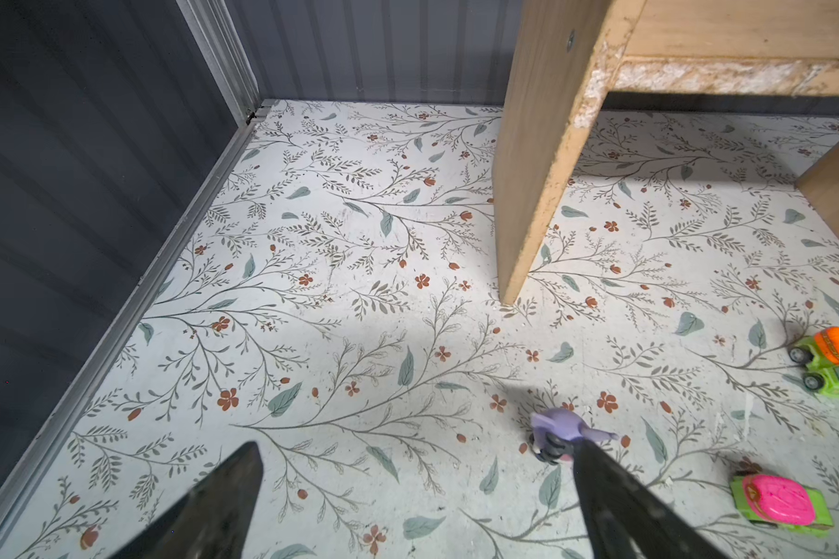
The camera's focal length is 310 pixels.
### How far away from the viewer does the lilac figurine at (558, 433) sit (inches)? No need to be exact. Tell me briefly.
I'd say 8 inches.

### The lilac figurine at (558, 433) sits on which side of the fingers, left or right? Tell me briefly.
Should be right.

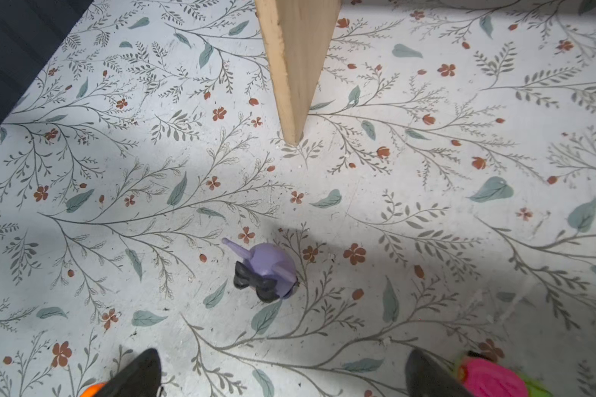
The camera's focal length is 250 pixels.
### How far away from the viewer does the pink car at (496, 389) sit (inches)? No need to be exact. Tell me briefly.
I'd say 5 inches.

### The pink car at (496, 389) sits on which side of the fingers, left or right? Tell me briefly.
Should be right.

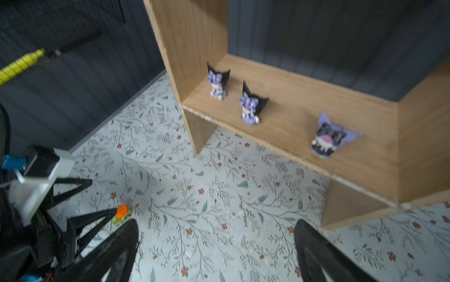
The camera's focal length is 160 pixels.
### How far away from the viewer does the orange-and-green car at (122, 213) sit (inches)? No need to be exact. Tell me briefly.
I'd say 16 inches.

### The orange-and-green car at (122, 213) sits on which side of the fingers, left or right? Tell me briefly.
Should be left.

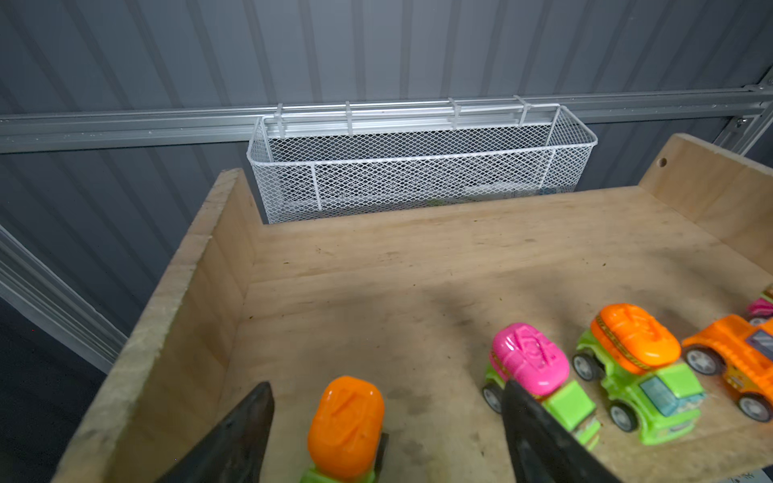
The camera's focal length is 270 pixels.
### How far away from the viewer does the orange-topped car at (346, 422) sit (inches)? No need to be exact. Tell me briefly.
I'd say 4 inches.

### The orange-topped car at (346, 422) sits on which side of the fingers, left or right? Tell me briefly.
Should be left.

